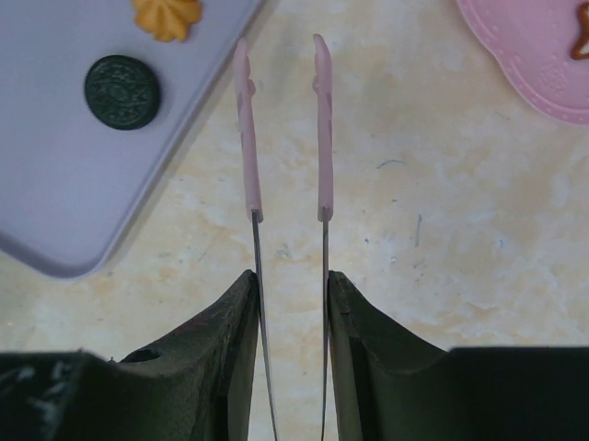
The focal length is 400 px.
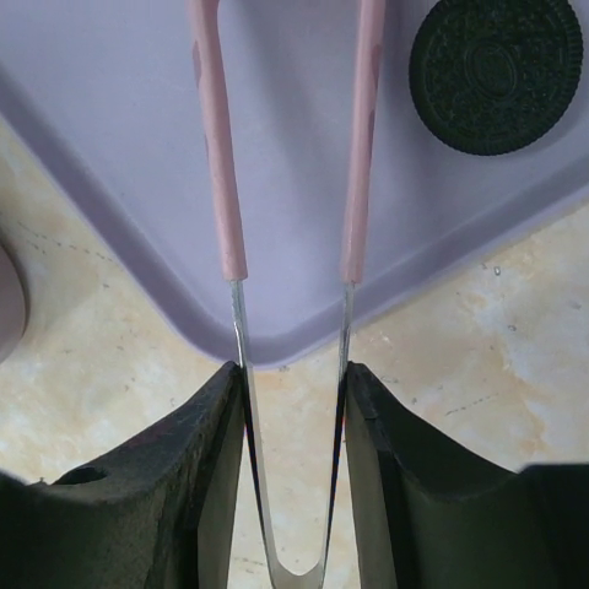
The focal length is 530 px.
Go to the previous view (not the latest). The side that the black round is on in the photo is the left.
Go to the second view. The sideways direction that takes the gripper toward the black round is right.
